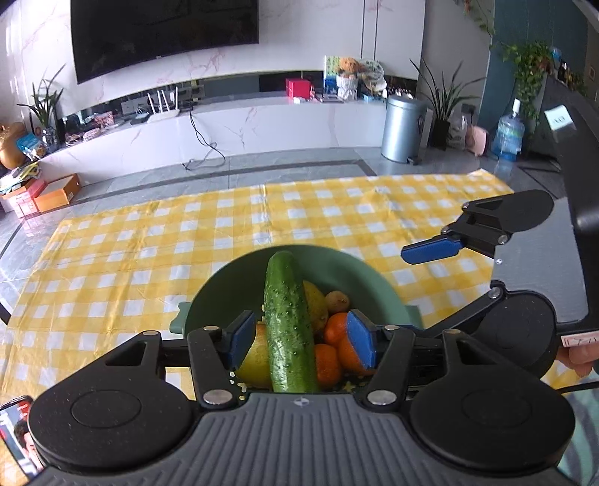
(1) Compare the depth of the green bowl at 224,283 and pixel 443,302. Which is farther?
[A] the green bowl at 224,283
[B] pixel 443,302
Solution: [B] pixel 443,302
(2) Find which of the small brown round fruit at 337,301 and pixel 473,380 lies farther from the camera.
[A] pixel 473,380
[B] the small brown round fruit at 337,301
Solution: [B] the small brown round fruit at 337,301
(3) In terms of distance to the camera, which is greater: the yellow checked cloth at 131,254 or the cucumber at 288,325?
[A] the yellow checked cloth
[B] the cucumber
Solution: [A] the yellow checked cloth
